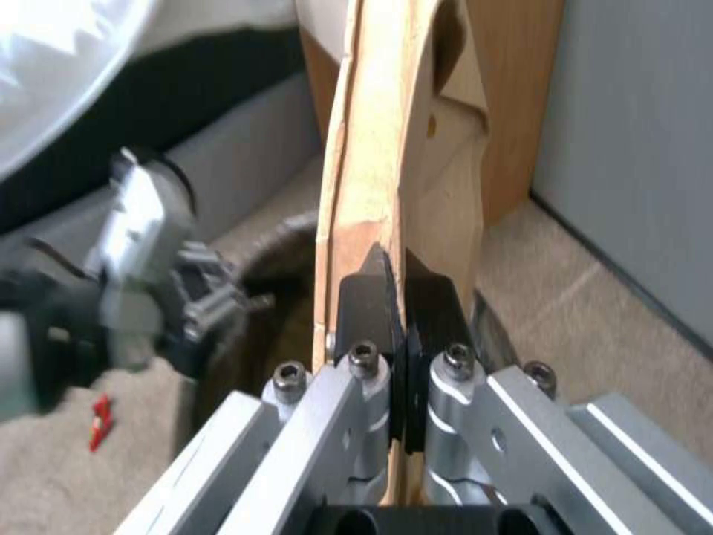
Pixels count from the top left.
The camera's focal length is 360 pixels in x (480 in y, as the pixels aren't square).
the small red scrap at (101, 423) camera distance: 691 millimeters
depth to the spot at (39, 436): 705 millimeters
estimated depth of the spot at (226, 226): 855 millimeters
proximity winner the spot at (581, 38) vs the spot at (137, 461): the spot at (581, 38)
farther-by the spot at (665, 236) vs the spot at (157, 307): 273 millimeters
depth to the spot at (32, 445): 699 millimeters
